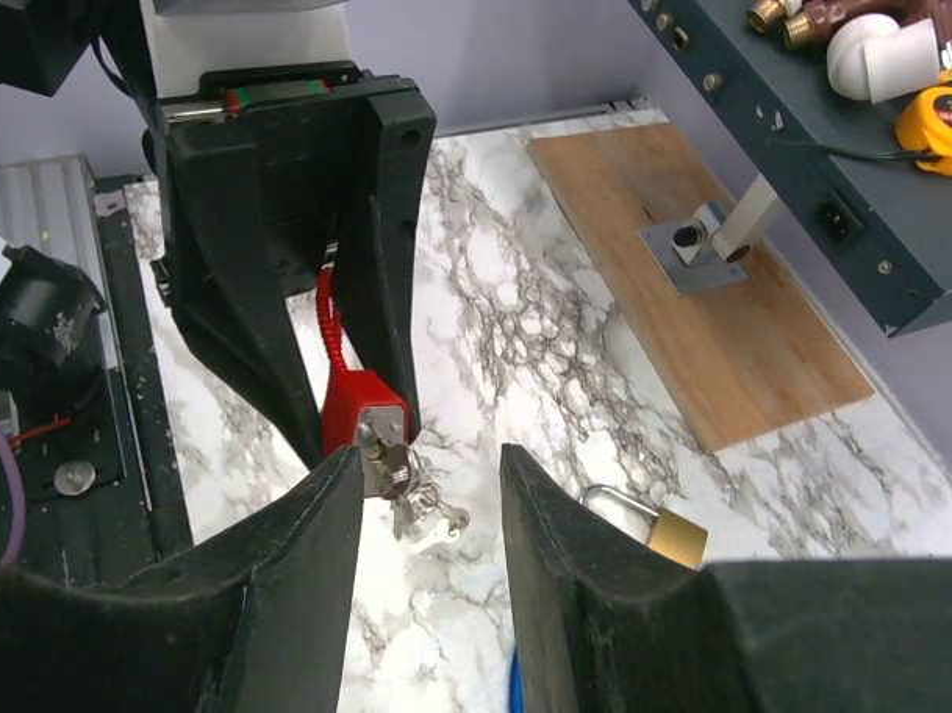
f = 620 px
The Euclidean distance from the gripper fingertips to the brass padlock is 445 mm.
